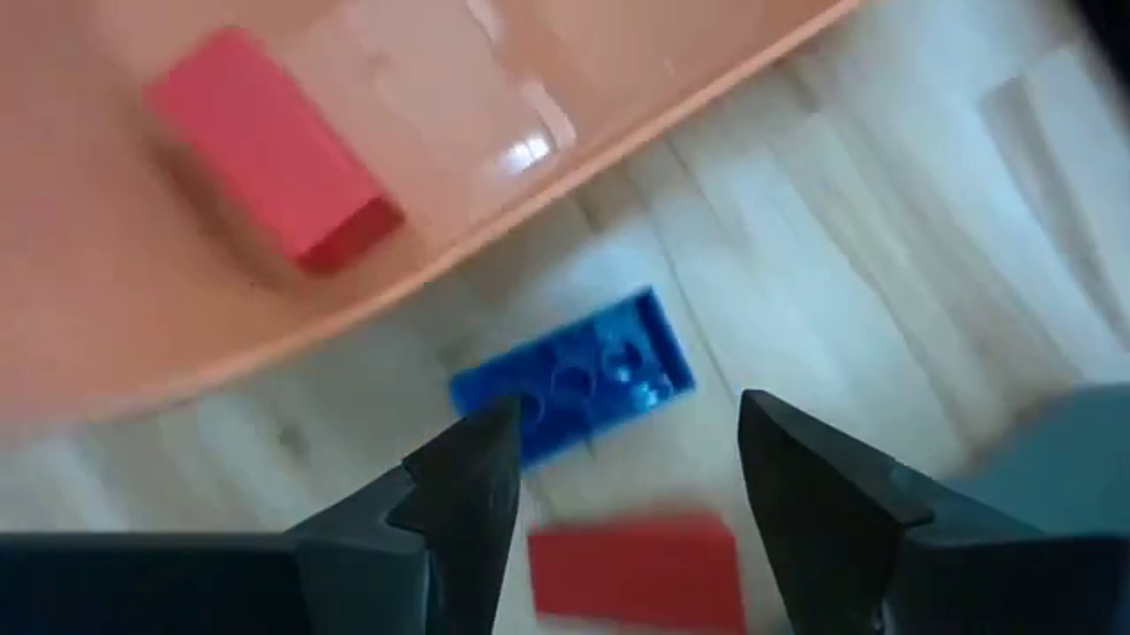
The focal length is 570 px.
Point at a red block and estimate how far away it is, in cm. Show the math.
Pixel: (636, 574)
Edge pixels: (530, 571), (738, 571)
Apparent size = 738 - 530 = 208 px
Real size ≈ 6.4 cm
Distance from the camera = focal length · real size / apparent size = 570 · 6.4 / 208 = 17.5 cm
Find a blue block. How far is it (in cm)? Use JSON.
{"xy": [574, 378], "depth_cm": 17.2}
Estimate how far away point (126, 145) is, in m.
0.173
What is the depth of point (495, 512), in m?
0.084
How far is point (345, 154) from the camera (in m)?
0.149
